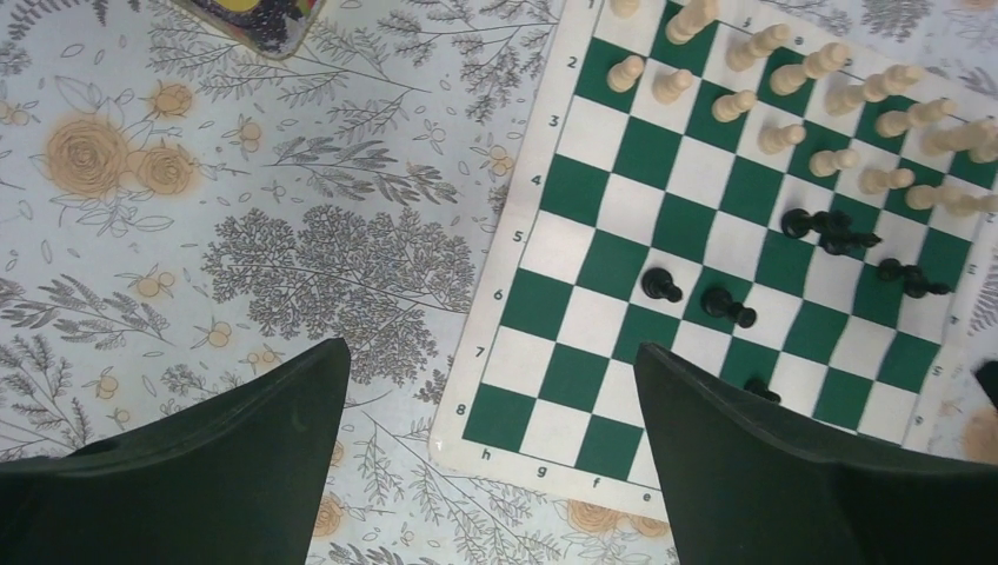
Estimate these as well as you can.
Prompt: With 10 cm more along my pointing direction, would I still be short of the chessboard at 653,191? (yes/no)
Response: Yes

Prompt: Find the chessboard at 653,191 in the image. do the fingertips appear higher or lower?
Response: Lower

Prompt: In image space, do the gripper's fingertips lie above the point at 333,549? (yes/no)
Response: Yes

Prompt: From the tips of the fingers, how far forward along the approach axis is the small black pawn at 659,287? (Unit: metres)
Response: Around 0.114 m

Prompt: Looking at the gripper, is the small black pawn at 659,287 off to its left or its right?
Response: Right

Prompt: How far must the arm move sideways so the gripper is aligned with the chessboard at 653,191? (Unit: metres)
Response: 0.097 m to the right

